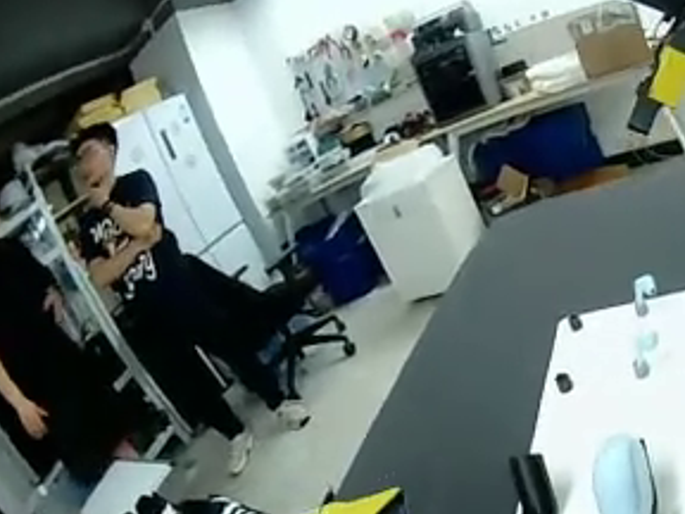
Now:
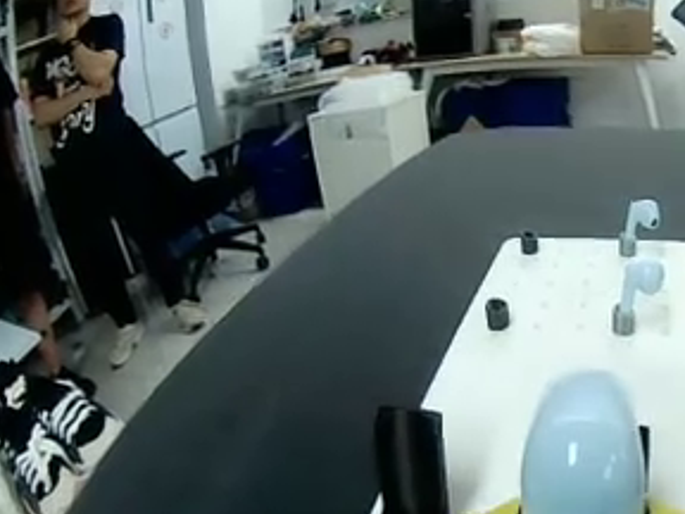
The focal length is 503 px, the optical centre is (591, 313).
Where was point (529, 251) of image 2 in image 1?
[576, 328]
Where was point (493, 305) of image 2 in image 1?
[560, 378]
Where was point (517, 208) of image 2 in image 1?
[560, 287]
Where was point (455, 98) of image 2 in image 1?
[485, 150]
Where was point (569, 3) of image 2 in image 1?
[561, 34]
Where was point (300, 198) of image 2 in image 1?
[368, 279]
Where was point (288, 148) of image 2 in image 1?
[343, 237]
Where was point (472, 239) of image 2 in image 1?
[534, 322]
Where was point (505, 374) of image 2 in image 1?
[576, 418]
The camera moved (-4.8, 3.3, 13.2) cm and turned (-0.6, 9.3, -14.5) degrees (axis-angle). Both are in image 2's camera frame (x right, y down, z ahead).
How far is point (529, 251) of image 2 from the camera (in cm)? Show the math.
Match in image 1: (576, 328)
Lens distortion: small
Corrected for the turn = (576, 328) rotated by (0.6, -9.3, 14.5) degrees = (491, 308)
Parallax in y = 308 - 251 = 57 px
Pixels from centre = 308 - 313 = -5 px
Depth = (focal length * move down - pixels from centre * move ahead) / parallax = (503 * 3.3 - (-5) * 13.2) / 57 = (1659.9 - (-66)) / 57 = 1725.9 / 57 = 30.3 cm
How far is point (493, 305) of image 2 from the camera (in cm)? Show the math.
Match in image 1: (560, 378)
Lens distortion: small
Corrected for the turn = (560, 378) rotated by (0.6, -9.3, 14.5) degrees = (462, 354)
Parallax in y = 354 - 305 = 49 px
Pixels from centre = 354 - 313 = 41 px
Depth = (focal length * move down - pixels from centre * move ahead) / parallax = (503 * 3.3 - 41 * 13.2) / 49 = (1659.9 - 541.2) / 49 = 1118.7 / 49 = 22.8 cm
